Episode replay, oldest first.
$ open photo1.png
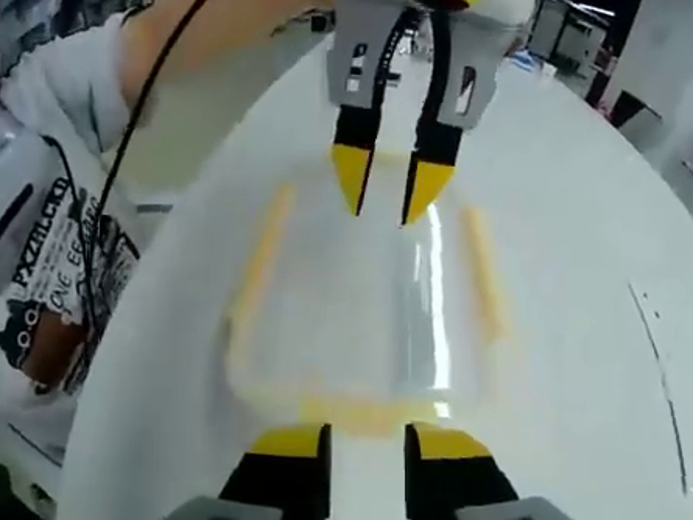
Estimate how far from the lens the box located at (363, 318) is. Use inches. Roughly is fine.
It's 10 inches away.
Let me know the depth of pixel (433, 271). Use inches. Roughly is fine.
Close to 11 inches.
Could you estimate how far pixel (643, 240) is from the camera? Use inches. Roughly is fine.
Approximately 16 inches.
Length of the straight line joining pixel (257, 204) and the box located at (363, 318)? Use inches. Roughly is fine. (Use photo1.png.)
Close to 6 inches.
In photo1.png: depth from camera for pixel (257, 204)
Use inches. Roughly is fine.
It's roughly 13 inches from the lens.
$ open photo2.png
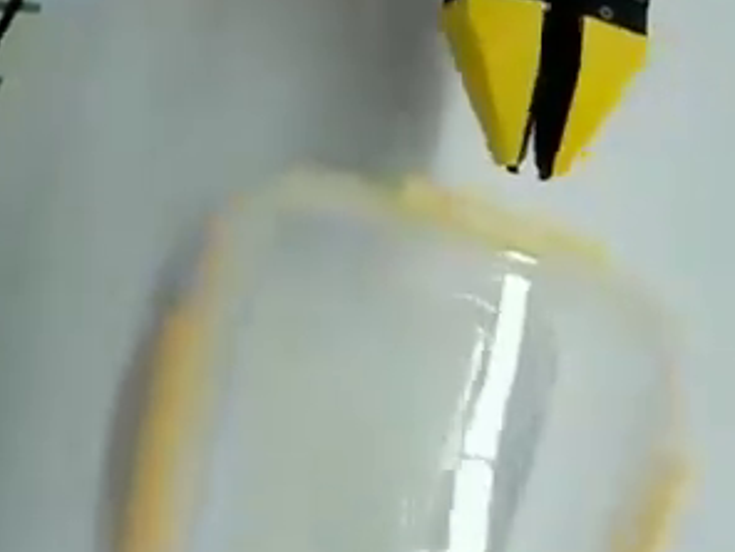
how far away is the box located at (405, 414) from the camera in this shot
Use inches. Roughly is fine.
Close to 8 inches.
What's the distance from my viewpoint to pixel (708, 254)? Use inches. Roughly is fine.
Pixel (708, 254) sits about 9 inches away.
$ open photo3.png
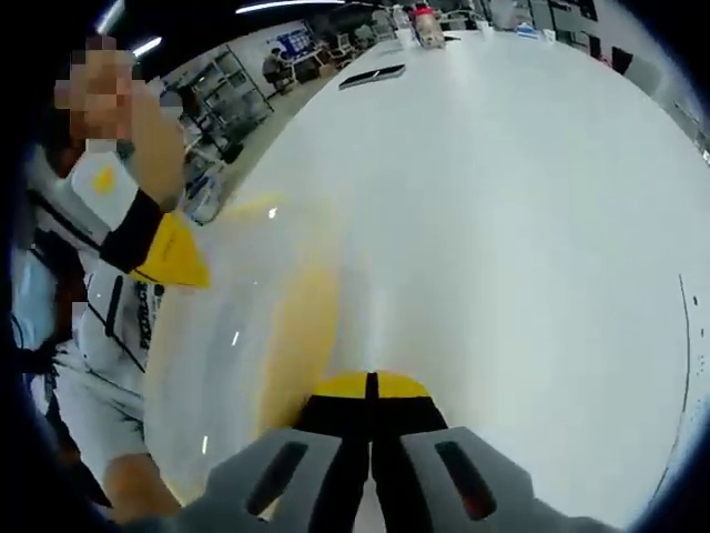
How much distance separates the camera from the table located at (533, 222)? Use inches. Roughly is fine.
Approximately 5 inches.
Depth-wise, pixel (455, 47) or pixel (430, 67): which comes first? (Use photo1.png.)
Pixel (455, 47) is closer to the camera.
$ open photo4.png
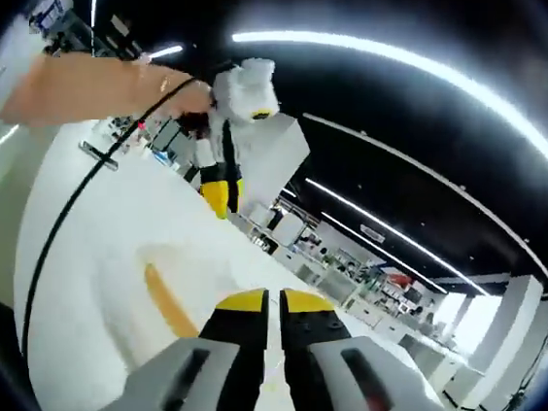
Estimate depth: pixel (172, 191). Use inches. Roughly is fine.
Pixel (172, 191) sits about 35 inches away.
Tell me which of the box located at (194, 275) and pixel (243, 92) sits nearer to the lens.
Pixel (243, 92) is nearer the lens.
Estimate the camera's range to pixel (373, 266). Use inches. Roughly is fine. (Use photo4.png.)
About 179 inches from the camera.
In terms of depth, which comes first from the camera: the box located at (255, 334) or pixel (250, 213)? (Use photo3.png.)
The box located at (255, 334) is nearer.
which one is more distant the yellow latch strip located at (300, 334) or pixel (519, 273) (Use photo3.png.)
The yellow latch strip located at (300, 334), I'd say.
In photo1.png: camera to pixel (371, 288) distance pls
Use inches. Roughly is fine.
Depth: 10 inches.
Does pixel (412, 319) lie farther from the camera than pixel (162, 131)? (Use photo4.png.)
Nope
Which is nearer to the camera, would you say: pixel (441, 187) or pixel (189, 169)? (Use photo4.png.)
Pixel (441, 187) sits closer.
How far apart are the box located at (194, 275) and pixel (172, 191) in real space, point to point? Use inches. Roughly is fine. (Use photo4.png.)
Straight line: 26 inches.
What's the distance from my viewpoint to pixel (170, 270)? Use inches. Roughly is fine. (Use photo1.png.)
Looks like 10 inches.
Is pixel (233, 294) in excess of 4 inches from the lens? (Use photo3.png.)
Yep
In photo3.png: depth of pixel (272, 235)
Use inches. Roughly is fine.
9 inches, roughly.
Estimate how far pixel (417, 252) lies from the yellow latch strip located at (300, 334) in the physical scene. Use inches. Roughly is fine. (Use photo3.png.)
I'd say 4 inches.
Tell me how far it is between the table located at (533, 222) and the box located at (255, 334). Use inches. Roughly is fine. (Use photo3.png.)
The distance is about 9 inches.
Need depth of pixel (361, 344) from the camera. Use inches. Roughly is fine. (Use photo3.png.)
Estimated at 6 inches.
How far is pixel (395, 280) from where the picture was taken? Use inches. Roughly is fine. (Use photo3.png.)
Approximately 6 inches.
